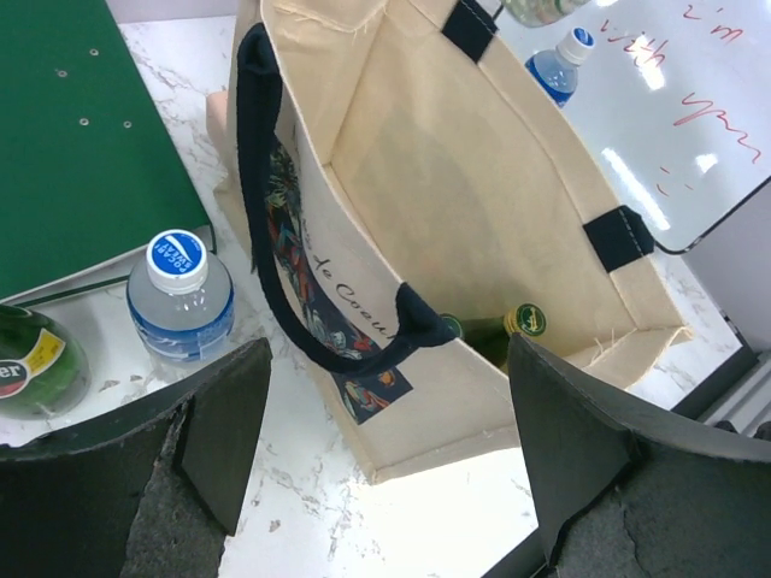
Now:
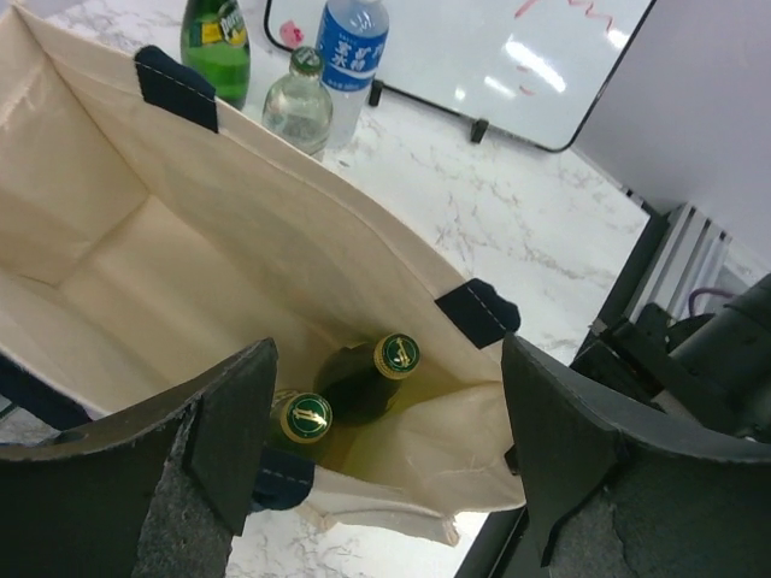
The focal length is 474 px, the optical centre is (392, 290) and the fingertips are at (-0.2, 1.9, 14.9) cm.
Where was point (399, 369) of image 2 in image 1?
[527, 332]
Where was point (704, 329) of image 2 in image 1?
out of view
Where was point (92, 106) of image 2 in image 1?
[383, 40]
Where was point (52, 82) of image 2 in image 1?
[379, 14]
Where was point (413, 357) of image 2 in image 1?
[541, 324]
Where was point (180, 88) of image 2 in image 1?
[476, 22]
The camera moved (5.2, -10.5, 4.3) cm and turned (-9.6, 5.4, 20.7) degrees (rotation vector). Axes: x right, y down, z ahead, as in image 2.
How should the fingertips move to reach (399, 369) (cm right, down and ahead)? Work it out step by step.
Same point in image 1: (527, 332)
Lens distortion: small
Without the rotation = (527, 332) rotated by (9.6, -5.4, -20.7) degrees = (473, 212)
Parallax in y = 212 - 369 = -157 px
Pixels from centre = 212 - 290 = -78 px
Depth = (focal length * move down - pixels from centre * move ahead) / parallax = (474 * (-10.5) - (-78) * 4.3) / (-157) = (-4977 - (-335.4)) / (-157) = -4641.6 / (-157) = 29.6 cm
Right of the camera = (x - centre x) * depth / focal length = (399 - 392) * 29.6 / 474 = 0.4 cm
Down from the camera = (y - centre y) * depth / focal length = (369 - 290) * 29.6 / 474 = 4.9 cm
From the fingertips = (right, down, depth) - fingertips = (0.4, 4.9, 29.6) - (-0.2, 1.9, 14.9) = (0.6, 3.0, 14.7) cm
Is that point where the fingertips would close? no
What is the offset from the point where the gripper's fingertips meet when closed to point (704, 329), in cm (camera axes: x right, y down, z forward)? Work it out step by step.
Same point in image 1: out of view, so can't triangulate
Depth by eye: about 20.2 cm
Right of the camera: about 13.5 cm
Down from the camera: about 1.7 cm
From the fingertips = (right, down, depth) - fingertips = (13.5, 1.7, 20.2) - (-0.2, 1.9, 14.9) = (13.7, -0.2, 5.3) cm
Is that point where the fingertips would close? no
